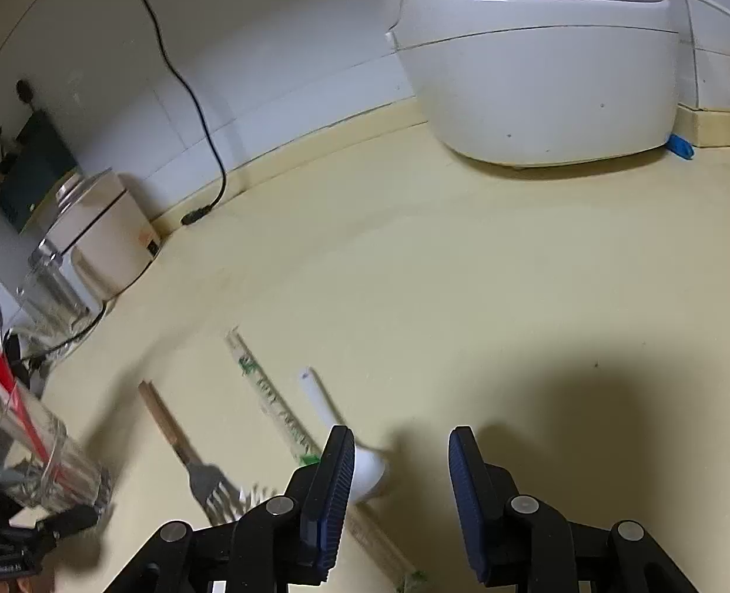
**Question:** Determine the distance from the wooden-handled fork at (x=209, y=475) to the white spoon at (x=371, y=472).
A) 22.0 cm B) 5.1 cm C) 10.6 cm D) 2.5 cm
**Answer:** C

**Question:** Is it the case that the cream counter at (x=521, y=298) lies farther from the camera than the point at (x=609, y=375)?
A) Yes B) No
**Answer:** A

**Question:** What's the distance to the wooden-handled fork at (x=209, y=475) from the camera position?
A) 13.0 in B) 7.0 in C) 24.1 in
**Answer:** B

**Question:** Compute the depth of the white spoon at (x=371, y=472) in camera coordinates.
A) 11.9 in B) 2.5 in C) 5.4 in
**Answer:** C

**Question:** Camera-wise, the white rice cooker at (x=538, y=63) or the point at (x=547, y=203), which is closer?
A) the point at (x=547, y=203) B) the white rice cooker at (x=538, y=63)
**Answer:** B

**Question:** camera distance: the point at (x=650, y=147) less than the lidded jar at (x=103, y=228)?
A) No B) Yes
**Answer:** B

